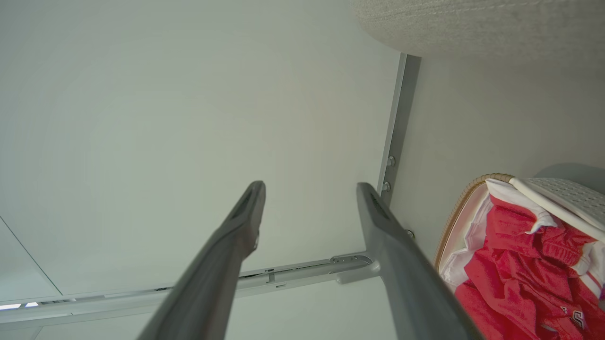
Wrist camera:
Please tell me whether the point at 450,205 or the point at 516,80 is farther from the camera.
the point at 450,205
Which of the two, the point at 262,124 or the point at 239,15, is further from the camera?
the point at 262,124
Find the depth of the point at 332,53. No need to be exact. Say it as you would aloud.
fifty-nine centimetres
